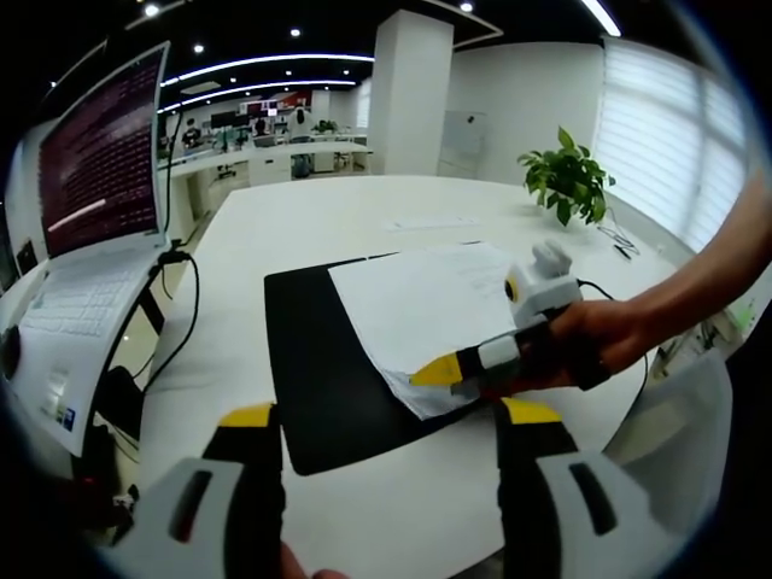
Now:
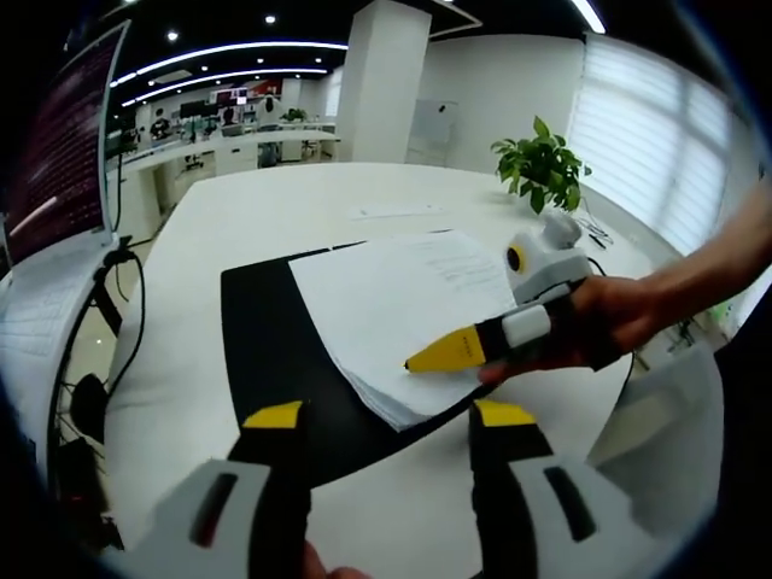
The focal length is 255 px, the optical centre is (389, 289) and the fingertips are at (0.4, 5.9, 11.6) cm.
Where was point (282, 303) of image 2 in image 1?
[322, 306]
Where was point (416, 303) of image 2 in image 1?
[446, 309]
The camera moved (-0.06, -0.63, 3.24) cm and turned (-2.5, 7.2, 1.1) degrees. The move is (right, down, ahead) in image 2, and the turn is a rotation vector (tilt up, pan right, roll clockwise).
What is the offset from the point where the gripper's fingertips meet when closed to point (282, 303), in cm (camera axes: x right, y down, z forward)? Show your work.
Same point in image 1: (322, 306)
Lens distortion: small
Without the rotation = (322, 306) rotated by (2.5, -7.2, -1.1) degrees = (287, 297)
Disparity in y = 297 - 303 = -6 px, too small to triangulate
Depth by eye: about 30.4 cm
Right of the camera: about -13.5 cm
Down from the camera: about 1.7 cm
From the fingertips = (right, down, depth) - fingertips = (-13.5, 1.7, 30.4) - (0.4, 5.9, 11.6) = (-13.9, -4.2, 18.8) cm
Is that point where the fingertips would close? no
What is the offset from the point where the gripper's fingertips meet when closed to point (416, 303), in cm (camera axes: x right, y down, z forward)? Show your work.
Same point in image 1: (446, 309)
Lens distortion: small
Without the rotation = (446, 309) rotated by (2.5, -7.2, -1.1) degrees = (413, 297)
Disparity in y = 297 - 303 = -6 px, too small to triangulate
Depth by eye: about 33.2 cm
Right of the camera = (x - centre x) * depth / focal length = (416 - 389) * 33.2 / 255 = 3.5 cm
Down from the camera = (y - centre y) * depth / focal length = (303 - 289) * 33.2 / 255 = 1.8 cm
From the fingertips = (right, down, depth) - fingertips = (3.5, 1.8, 33.2) - (0.4, 5.9, 11.6) = (3.1, -4.1, 21.6) cm
Is that point where the fingertips would close? no
